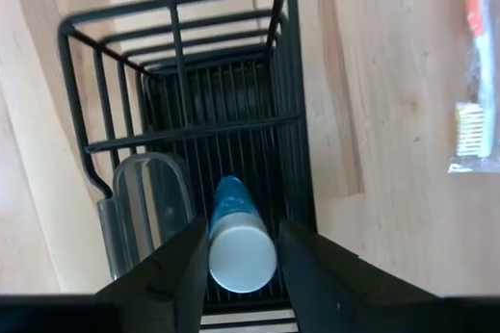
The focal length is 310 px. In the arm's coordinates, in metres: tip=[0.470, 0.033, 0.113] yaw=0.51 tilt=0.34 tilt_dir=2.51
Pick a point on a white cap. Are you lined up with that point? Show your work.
White cap: at (242, 251)
Going straight down, the gripper lands at: (244, 230)
Gap right in the picture ≈ 0.000 m
Gap up in the picture ≈ -0.001 m
Picture right, in the arm's axes = (cos(yaw), sin(yaw)) = (cos(0.51), sin(0.51)) = (0.873, 0.488)
Picture up, in the arm's axes = (-sin(yaw), cos(yaw)) = (-0.488, 0.873)
Move = gap right × picture right + gap up × picture up = 0.000 × (0.873, 0.488) + (-0.001) × (-0.488, 0.873) = (0.000, -0.001) m
Goal = tip + move = (0.470, 0.033) + (0.000, -0.001) = (0.470, 0.032) m
Distance to move = √(0.000² + (-0.001)²) = 0.001 m
Lined up (within 0.02 m)? 0.001 < 0.02, so yes
